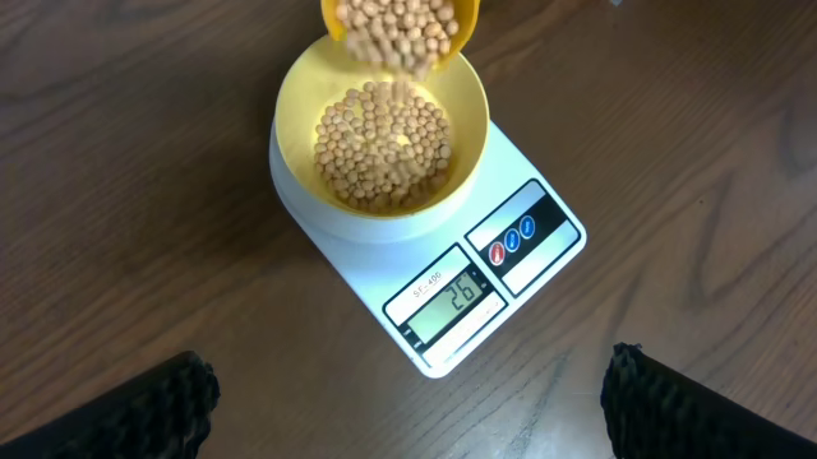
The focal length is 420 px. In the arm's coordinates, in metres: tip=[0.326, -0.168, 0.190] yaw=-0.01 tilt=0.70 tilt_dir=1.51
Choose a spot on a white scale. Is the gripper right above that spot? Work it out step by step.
White scale: at (492, 276)
Spot straight below the gripper: (397, 348)
Gap right in the picture ≈ 0.064 m
Gap up in the picture ≈ 0.048 m
Picture right, in the arm's axes = (cos(yaw), sin(yaw)) = (cos(-0.01), sin(-0.01)) = (1.000, -0.010)
Picture up, in the arm's axes = (-sin(yaw), cos(yaw)) = (0.010, 1.000)
Move = gap right × picture right + gap up × picture up = 0.064 × (1.000, -0.010) + 0.048 × (0.010, 1.000) = (0.064, 0.047) m
Goal = tip + move = (0.326, -0.168) + (0.064, 0.047) = (0.390, -0.121) m
Length of the move = √(0.064² + 0.047²) = 0.079 m
Lined up (within 0.02 m)? 0.079 ≥ 0.02, so no
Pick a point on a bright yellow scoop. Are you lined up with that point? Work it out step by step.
Bright yellow scoop: at (398, 29)
Spot straight below the gripper: (397, 348)
Gap right in the picture ≈ -0.003 m
Gap up in the picture ≈ 0.140 m
Picture right, in the arm's axes = (cos(yaw), sin(yaw)) = (cos(-0.01), sin(-0.01)) = (1.000, -0.010)
Picture up, in the arm's axes = (-sin(yaw), cos(yaw)) = (0.010, 1.000)
Move = gap right × picture right + gap up × picture up = -0.003 × (1.000, -0.010) + 0.140 × (0.010, 1.000) = (-0.002, 0.140) m
Goal = tip + move = (0.326, -0.168) + (-0.002, 0.140) = (0.324, -0.028) m
Length of the move = √((-0.002)² + 0.140²) = 0.140 m
Lined up (within 0.02 m)? 0.140 ≥ 0.02, so no
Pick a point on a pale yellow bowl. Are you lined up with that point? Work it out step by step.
Pale yellow bowl: at (382, 134)
Spot straight below the gripper: (397, 348)
Gap right in the picture ≈ -0.012 m
Gap up in the picture ≈ 0.133 m
Picture right, in the arm's axes = (cos(yaw), sin(yaw)) = (cos(-0.01), sin(-0.01)) = (1.000, -0.010)
Picture up, in the arm's axes = (-sin(yaw), cos(yaw)) = (0.010, 1.000)
Move = gap right × picture right + gap up × picture up = -0.012 × (1.000, -0.010) + 0.133 × (0.010, 1.000) = (-0.011, 0.133) m
Goal = tip + move = (0.326, -0.168) + (-0.011, 0.133) = (0.315, -0.035) m
Length of the move = √((-0.011)² + 0.133²) = 0.133 m
Lined up (within 0.02 m)? 0.133 ≥ 0.02, so no
